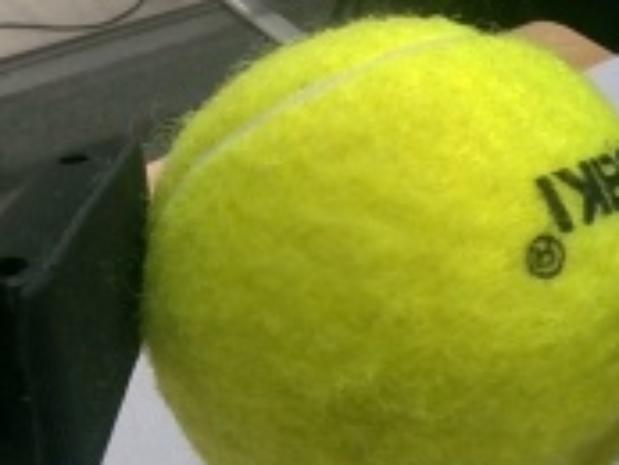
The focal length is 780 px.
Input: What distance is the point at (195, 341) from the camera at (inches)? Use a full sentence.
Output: Seen from the camera, the point at (195, 341) lies at a depth of 3.7 inches.
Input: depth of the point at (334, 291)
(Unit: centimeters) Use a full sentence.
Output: The distance between the lens and the point at (334, 291) is 8.5 centimeters.
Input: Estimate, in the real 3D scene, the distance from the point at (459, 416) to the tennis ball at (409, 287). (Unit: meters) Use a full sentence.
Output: The tennis ball at (409, 287) lies at a distance from the point at (459, 416) of about 0.016 meters.
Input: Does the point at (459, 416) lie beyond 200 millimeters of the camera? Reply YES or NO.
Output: NO
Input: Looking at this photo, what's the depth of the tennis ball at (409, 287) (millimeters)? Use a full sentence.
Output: Along the camera's viewing axis, the tennis ball at (409, 287) is 82 millimeters out.
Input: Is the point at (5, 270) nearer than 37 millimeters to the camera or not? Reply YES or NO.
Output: NO
